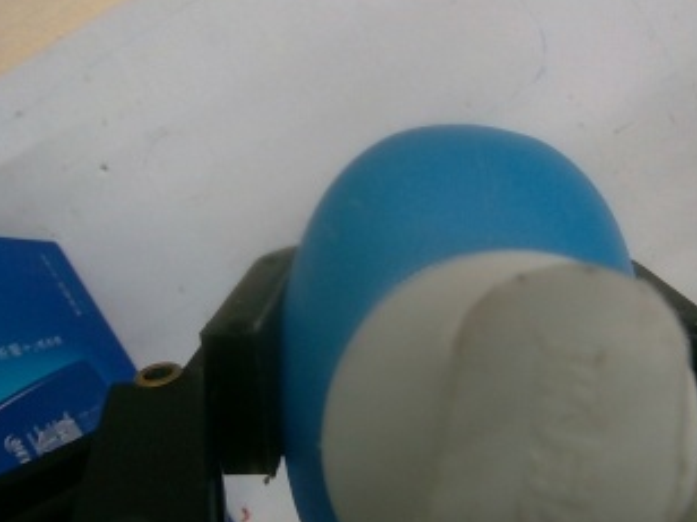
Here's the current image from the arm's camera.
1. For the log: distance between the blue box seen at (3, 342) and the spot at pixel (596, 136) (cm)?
39.2 cm or so.
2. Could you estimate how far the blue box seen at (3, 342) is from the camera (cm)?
It's roughly 26.6 cm from the lens.
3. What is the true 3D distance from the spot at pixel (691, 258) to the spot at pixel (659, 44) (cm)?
Close to 16.3 cm.
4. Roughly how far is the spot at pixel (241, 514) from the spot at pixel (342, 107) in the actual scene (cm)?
roughly 30.6 cm
